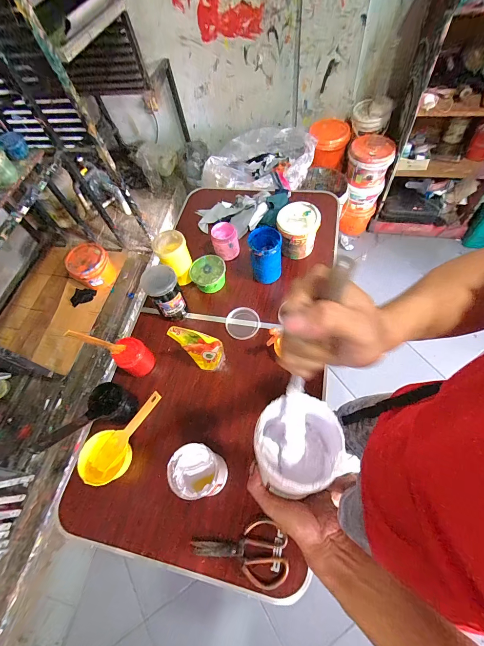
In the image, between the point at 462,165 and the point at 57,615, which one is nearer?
the point at 57,615

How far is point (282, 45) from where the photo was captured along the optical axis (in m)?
1.441

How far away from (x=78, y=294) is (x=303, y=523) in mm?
1753

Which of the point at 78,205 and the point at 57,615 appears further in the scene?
the point at 78,205

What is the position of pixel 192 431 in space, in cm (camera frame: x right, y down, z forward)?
(-12.7, 28.0, 75.0)

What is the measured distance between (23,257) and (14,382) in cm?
81.4

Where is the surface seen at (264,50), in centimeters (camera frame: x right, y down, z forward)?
(11.6, -139.3, 148.0)

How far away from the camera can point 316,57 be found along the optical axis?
4.841ft

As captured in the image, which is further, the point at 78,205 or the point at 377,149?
the point at 78,205

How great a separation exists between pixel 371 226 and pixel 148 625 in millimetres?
2210

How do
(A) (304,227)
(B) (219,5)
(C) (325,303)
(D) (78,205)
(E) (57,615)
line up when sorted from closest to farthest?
1. (C) (325,303)
2. (A) (304,227)
3. (E) (57,615)
4. (B) (219,5)
5. (D) (78,205)

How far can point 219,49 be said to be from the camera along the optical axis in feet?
4.993

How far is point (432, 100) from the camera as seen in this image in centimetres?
127.7

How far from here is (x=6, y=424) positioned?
1.432 meters

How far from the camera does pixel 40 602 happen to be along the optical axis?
44.82 inches

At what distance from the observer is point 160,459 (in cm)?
73.4

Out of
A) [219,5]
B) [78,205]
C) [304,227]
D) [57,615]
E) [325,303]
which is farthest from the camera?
[78,205]

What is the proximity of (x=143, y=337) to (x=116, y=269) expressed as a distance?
1.057 metres

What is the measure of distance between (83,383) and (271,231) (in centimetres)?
125.8

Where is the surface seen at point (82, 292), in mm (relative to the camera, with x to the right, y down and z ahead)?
(-944, -181, 1715)

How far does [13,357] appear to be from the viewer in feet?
3.963

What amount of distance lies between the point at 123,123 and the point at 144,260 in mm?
960

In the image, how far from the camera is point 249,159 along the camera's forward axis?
1698 mm
